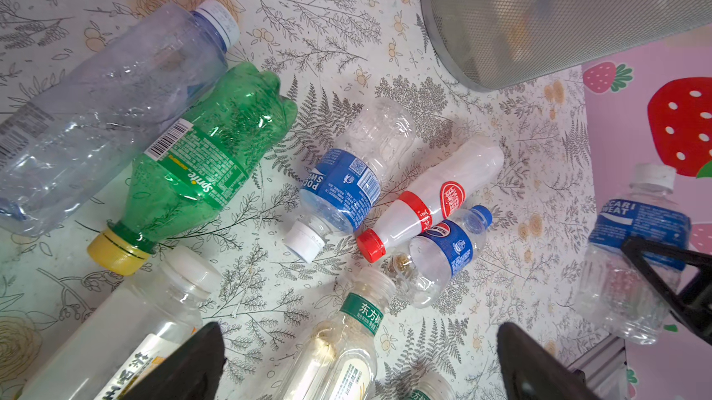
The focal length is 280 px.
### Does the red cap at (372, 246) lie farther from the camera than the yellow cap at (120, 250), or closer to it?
farther

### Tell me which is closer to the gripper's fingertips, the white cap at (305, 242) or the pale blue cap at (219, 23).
the white cap

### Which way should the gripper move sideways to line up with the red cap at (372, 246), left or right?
right

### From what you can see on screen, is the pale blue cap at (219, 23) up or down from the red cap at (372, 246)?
up

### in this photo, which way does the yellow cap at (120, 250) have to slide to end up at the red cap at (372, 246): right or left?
right

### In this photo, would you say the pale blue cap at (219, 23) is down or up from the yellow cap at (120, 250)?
up

